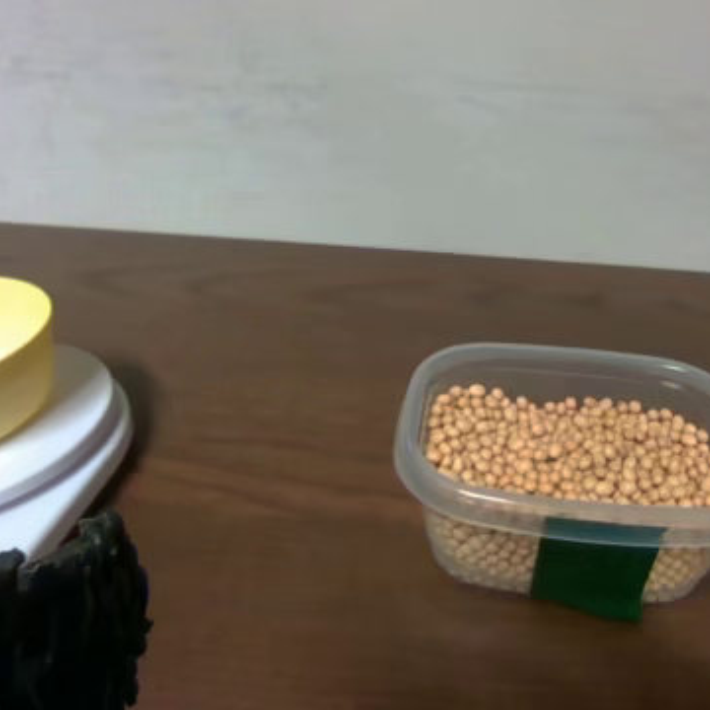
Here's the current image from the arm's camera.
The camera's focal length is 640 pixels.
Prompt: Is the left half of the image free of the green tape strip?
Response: Yes

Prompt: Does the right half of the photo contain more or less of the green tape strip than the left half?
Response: More

